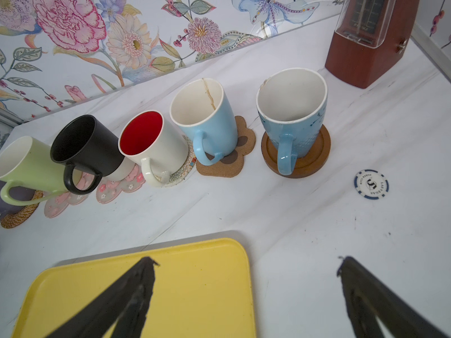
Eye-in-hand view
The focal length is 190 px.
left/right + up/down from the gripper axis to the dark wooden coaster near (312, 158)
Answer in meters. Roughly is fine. 0.11 right, 0.04 down
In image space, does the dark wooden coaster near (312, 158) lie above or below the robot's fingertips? above
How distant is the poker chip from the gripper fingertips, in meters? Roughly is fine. 0.24
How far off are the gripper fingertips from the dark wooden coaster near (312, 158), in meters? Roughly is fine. 0.23
